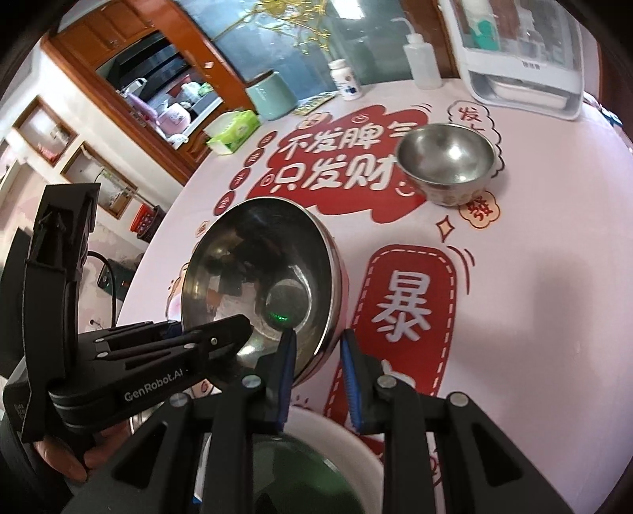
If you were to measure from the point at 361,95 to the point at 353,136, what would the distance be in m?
0.179

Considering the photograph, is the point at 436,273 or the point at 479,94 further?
the point at 479,94

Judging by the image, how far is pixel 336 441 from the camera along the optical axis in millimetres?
162

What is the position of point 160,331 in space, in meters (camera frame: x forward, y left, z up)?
(0.152, 0.119, -0.045)

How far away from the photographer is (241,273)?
0.178 m

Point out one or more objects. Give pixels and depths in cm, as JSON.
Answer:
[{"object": "smaller steel bowl", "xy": [444, 162], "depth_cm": 22.2}, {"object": "white bowl", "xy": [336, 446], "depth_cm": 15.8}]

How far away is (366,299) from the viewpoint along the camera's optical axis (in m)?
0.232

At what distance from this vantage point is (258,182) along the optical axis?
42.4cm

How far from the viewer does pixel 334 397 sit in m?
0.202

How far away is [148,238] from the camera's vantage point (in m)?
1.266

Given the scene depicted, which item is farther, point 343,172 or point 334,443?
point 343,172

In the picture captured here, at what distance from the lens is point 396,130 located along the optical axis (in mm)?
331

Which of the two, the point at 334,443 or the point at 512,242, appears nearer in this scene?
the point at 334,443

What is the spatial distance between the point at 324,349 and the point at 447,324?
0.444ft

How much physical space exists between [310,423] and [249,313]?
4.30 inches

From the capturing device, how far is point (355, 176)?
31.7 cm

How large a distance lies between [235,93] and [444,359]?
2.901 ft

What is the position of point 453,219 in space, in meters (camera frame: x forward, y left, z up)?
(0.225, -0.146, 0.057)
